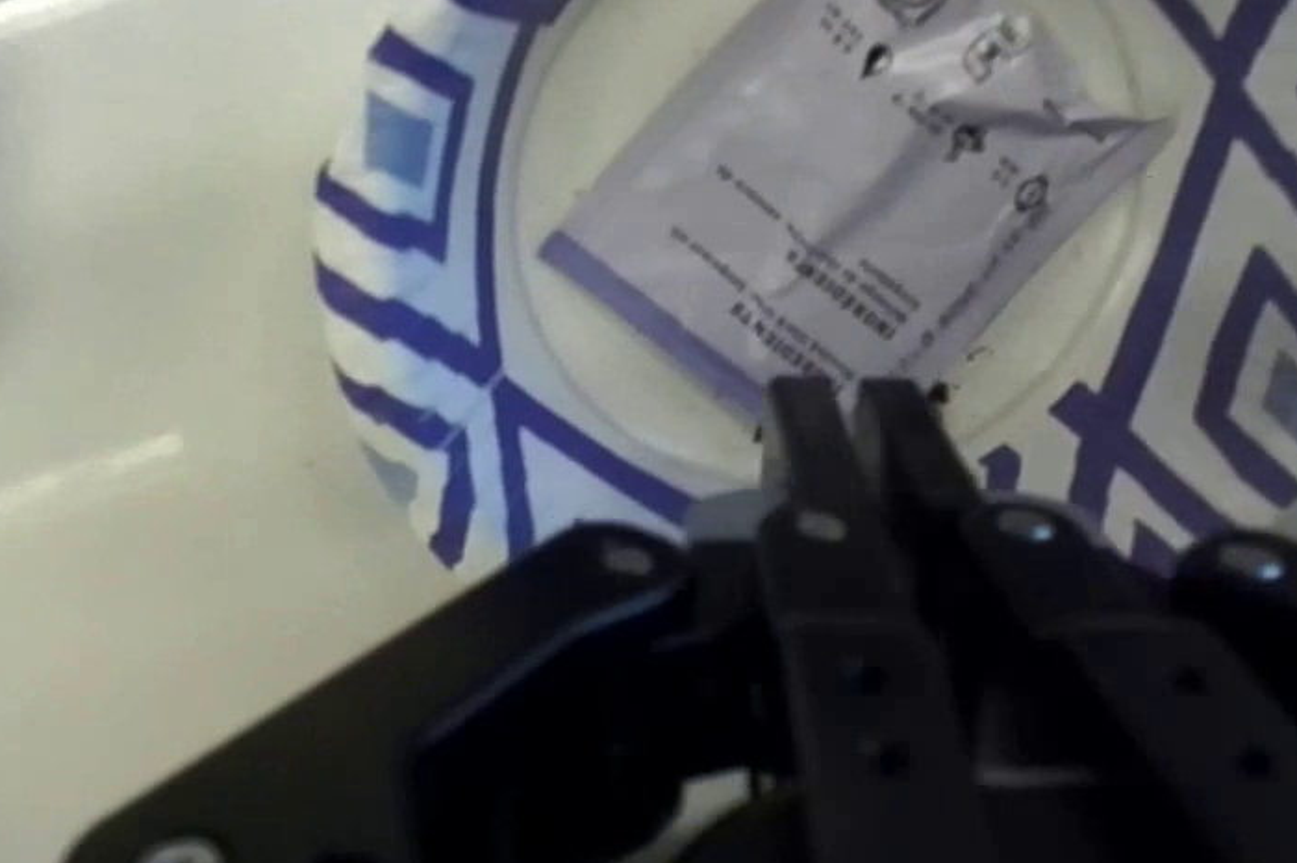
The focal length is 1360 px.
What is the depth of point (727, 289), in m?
0.21
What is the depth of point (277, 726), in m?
0.10
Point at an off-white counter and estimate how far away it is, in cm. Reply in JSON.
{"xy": [123, 234], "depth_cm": 20.7}
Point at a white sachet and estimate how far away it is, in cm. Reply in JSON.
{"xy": [818, 158], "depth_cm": 20.1}
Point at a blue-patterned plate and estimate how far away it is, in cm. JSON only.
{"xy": [410, 141], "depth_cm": 17.1}
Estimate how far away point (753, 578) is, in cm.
12.3
